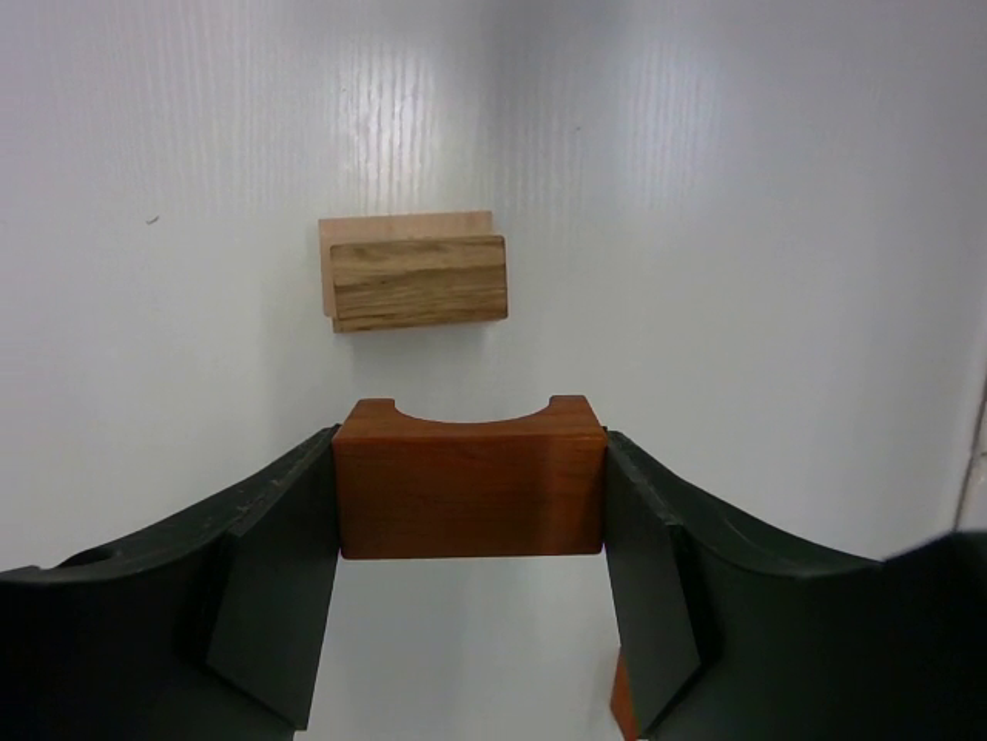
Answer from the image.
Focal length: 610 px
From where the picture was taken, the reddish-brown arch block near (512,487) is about 13 cm away.
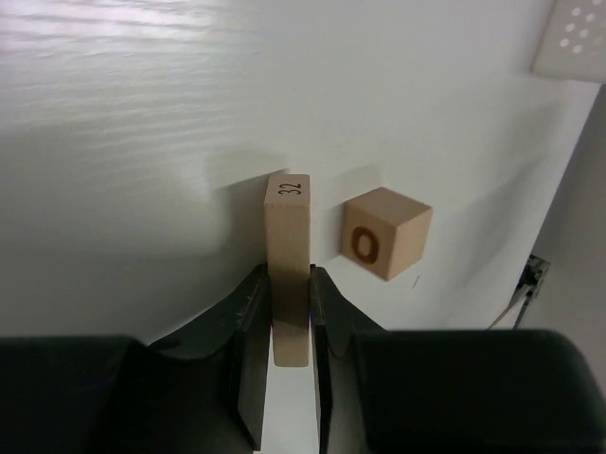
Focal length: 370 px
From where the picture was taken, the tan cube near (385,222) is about 16 cm away.
